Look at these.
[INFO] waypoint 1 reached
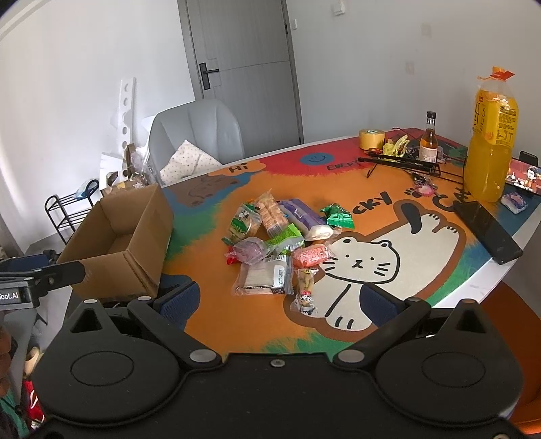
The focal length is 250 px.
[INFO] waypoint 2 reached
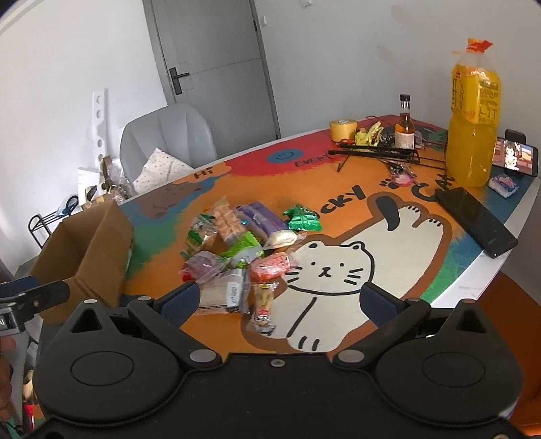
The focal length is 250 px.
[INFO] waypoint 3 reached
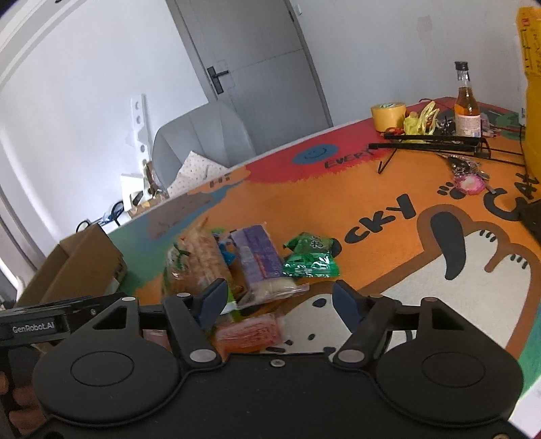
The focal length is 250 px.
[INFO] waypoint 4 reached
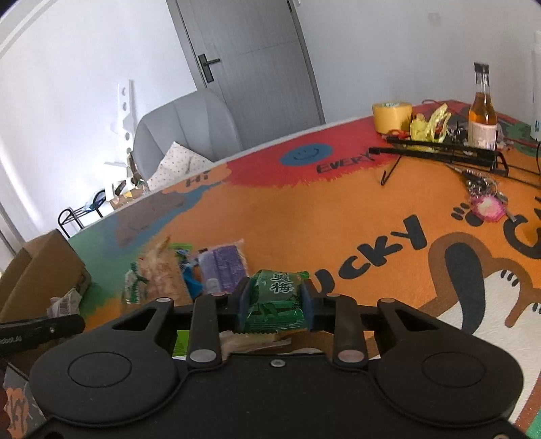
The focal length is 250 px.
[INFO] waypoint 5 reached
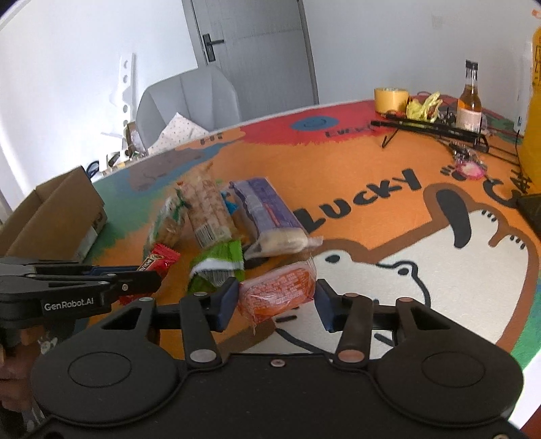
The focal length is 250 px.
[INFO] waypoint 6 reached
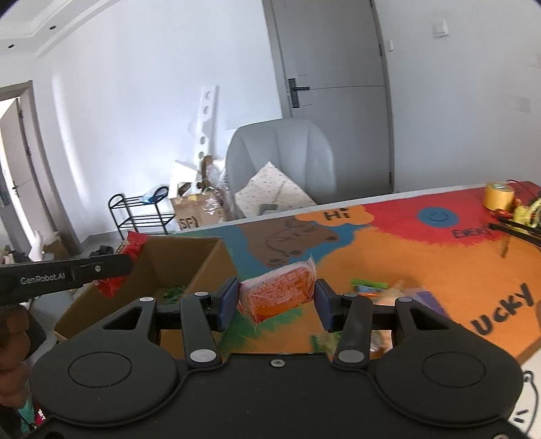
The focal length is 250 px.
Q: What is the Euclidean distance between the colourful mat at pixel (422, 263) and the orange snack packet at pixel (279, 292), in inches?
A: About 12.3 inches.
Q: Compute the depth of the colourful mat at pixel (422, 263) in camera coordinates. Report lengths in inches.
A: About 13.5 inches.
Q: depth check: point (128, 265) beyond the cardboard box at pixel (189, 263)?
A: No.
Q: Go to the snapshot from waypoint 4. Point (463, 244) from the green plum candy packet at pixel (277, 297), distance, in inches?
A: About 7.3 inches.
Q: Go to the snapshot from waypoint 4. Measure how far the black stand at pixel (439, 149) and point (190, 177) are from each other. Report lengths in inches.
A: About 18.8 inches.
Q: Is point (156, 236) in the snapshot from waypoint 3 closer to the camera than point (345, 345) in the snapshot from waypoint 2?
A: No.
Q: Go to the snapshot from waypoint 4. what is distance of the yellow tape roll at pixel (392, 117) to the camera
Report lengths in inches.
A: About 15.5 inches.
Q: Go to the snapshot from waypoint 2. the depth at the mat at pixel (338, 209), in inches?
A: About 16.4 inches.
